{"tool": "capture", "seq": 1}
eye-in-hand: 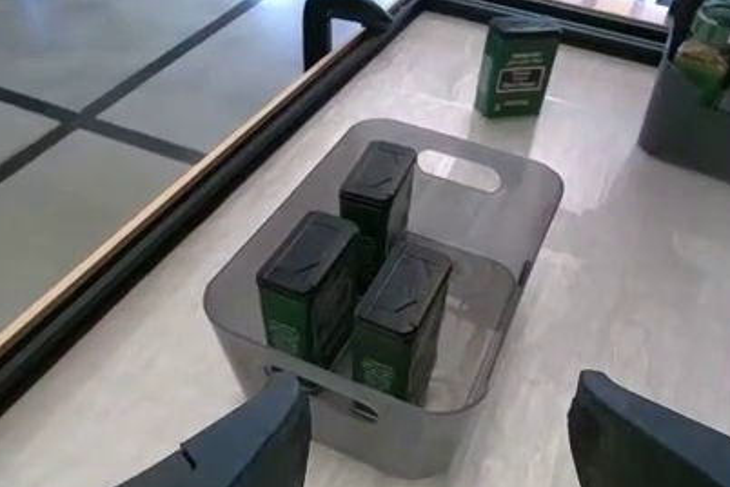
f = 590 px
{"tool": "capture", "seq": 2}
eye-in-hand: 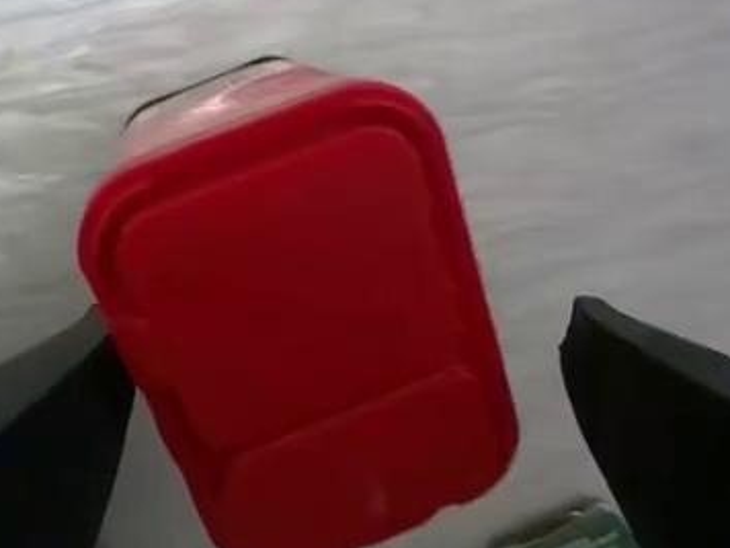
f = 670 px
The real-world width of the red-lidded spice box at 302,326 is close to 1.8 in.
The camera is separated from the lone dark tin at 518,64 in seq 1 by 20.3 in.
